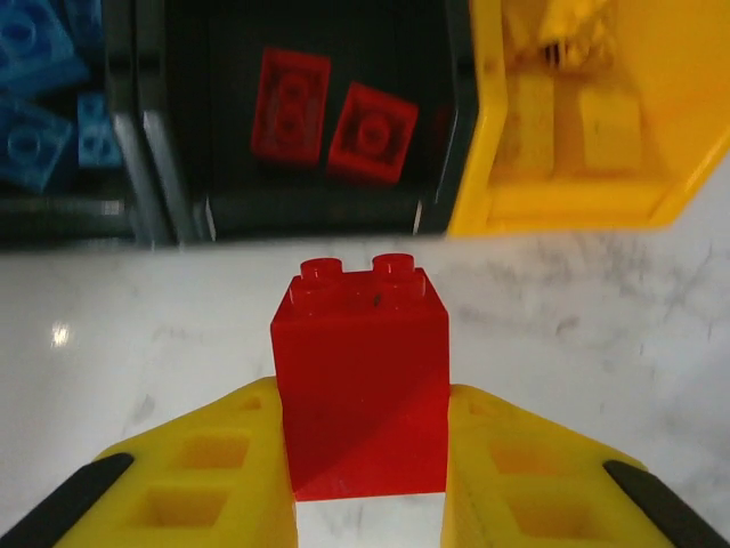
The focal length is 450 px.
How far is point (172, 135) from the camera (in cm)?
15.6
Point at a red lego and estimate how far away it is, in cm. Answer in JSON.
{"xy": [361, 337], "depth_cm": 7.7}
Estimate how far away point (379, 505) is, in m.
0.227
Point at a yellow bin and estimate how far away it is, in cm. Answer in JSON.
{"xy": [601, 131], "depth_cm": 22.1}
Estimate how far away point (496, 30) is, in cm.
16.8
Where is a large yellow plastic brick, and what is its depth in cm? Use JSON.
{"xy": [609, 111], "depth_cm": 22.2}
